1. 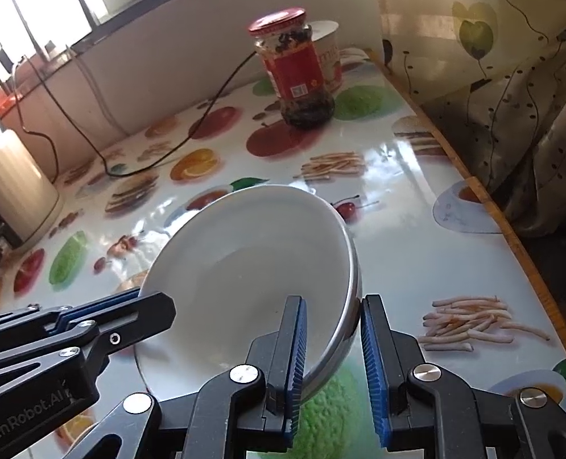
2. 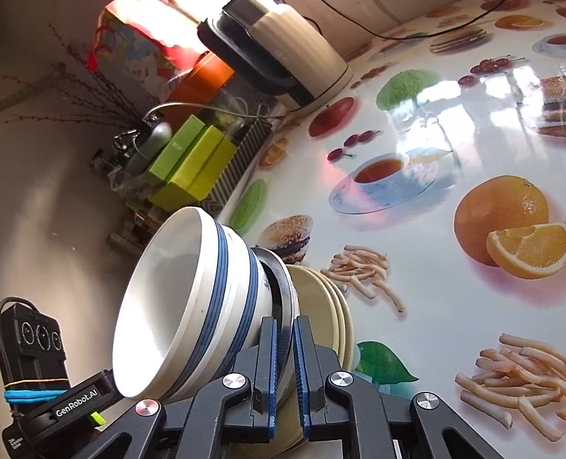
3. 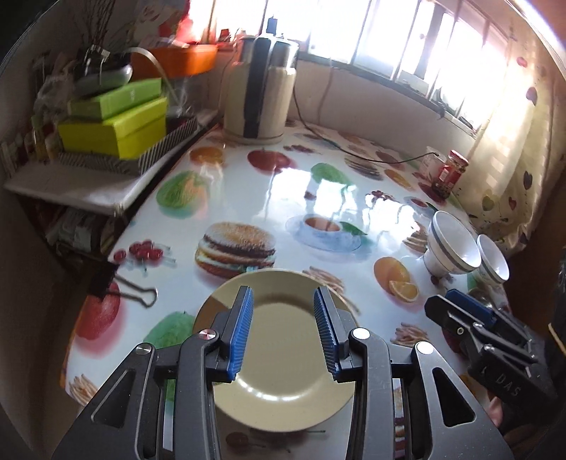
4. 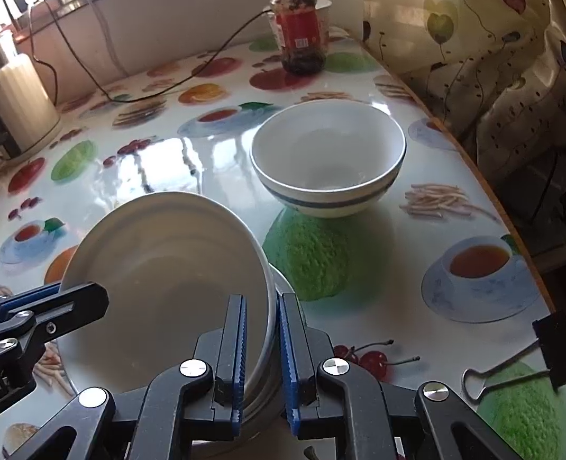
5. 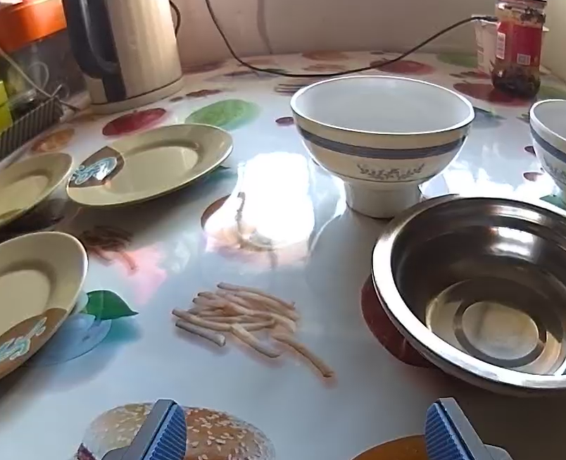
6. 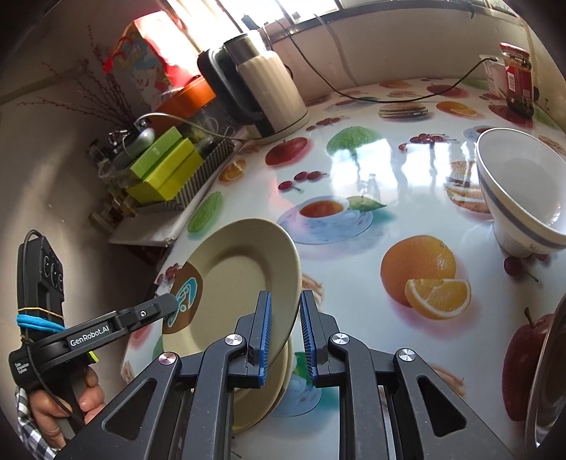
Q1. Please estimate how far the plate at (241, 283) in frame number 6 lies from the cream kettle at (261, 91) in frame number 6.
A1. 35.3 cm.

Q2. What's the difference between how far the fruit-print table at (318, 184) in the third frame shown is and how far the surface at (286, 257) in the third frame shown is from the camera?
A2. 11.4 cm.

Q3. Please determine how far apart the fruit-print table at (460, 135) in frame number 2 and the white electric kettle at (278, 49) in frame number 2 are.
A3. 31.0 cm.

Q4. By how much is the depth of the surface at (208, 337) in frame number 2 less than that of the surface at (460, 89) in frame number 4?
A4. 33.0 cm.

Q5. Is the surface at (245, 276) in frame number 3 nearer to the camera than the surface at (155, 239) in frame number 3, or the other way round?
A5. The surface at (245, 276) in frame number 3.

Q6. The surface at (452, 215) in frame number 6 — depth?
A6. 15.3 cm.

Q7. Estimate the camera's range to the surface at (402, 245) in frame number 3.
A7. 31.5 cm.

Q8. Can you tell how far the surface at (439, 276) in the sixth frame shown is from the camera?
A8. 13.3 cm.

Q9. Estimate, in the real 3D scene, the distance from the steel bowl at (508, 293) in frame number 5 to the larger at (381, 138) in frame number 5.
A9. 10.4 cm.

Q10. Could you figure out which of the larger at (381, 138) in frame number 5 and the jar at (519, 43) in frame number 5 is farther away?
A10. The jar.

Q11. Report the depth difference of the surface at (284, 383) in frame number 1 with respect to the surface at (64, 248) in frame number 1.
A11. -35.6 cm.

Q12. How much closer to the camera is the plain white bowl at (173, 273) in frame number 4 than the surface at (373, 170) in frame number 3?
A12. 31.3 cm.

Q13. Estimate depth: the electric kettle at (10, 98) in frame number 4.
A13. 37.1 cm.

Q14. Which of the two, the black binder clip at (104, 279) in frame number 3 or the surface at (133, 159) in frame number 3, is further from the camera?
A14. The surface at (133, 159) in frame number 3.

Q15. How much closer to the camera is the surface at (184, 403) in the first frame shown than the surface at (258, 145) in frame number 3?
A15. 36.2 cm.

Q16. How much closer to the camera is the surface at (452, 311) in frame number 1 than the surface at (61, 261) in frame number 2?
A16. 60.5 cm.

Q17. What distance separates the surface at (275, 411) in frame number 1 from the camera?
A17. 7.3 cm.

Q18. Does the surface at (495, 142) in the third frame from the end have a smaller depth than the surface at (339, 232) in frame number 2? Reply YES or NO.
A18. NO.

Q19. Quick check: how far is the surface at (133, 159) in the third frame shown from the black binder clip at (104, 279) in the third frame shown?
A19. 20.8 cm.

